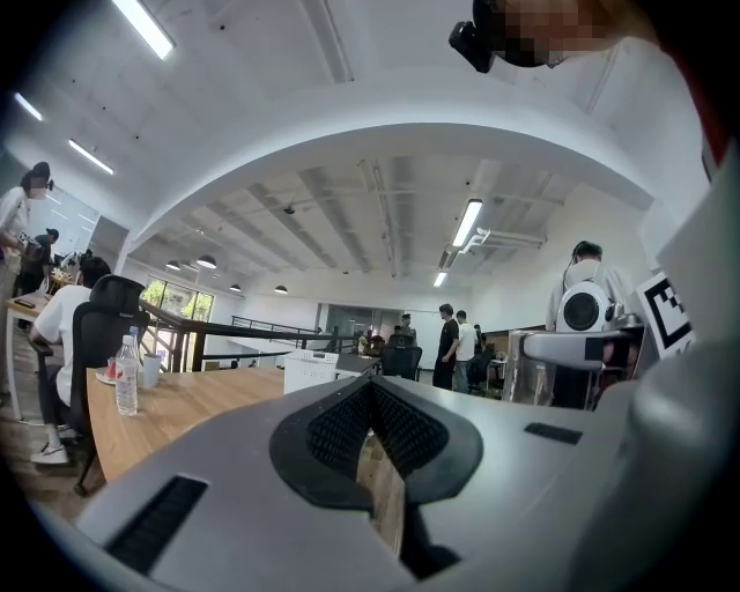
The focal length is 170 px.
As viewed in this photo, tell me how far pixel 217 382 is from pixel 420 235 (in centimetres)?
415.0

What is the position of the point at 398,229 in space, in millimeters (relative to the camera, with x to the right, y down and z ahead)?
(672, -1429, 3720)

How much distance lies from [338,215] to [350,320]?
3.932m

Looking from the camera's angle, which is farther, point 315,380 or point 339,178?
point 339,178

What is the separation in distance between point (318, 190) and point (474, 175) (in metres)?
2.648

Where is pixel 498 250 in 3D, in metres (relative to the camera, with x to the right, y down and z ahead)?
(3.115, -1.037, 3.542)

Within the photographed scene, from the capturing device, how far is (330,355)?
1065 millimetres

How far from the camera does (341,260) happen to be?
639.3cm

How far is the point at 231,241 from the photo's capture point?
4909mm

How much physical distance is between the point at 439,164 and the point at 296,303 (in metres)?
6.281

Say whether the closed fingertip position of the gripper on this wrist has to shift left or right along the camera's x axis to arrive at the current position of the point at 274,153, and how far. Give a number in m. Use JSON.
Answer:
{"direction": "left", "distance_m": 0.611}

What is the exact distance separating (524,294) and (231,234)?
7.983 meters

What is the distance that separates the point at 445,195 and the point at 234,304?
817.9 centimetres

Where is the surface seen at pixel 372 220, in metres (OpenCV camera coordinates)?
(0.110, -1.654, 3.753)

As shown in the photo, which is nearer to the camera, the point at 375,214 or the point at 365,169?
the point at 365,169

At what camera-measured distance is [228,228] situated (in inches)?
165.65

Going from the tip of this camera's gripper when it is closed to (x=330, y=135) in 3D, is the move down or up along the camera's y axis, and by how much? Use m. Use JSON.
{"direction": "up", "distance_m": 0.942}

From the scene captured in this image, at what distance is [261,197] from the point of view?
10.448 feet

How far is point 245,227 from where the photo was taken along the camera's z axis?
421.0 centimetres

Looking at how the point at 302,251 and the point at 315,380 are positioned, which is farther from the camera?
the point at 302,251

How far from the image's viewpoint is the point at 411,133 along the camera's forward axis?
2.386ft

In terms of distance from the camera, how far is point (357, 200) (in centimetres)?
319.9

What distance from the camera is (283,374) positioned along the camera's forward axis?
1.135m

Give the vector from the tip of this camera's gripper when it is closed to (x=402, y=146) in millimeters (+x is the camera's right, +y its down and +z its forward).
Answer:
(192, -897, 706)

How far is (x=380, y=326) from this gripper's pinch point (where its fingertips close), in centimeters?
633.2

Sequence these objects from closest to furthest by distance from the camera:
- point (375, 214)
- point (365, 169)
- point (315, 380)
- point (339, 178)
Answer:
point (315, 380) → point (365, 169) → point (339, 178) → point (375, 214)

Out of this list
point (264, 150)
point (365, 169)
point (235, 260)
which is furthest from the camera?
point (235, 260)
